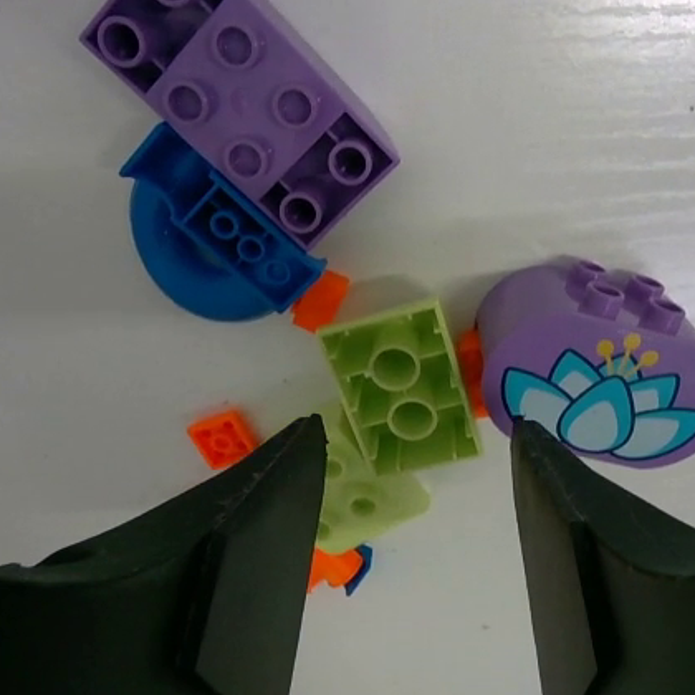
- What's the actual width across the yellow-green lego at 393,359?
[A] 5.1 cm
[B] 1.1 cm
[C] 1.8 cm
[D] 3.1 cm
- D
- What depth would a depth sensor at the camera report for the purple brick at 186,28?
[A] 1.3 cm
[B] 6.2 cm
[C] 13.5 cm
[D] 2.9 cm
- C
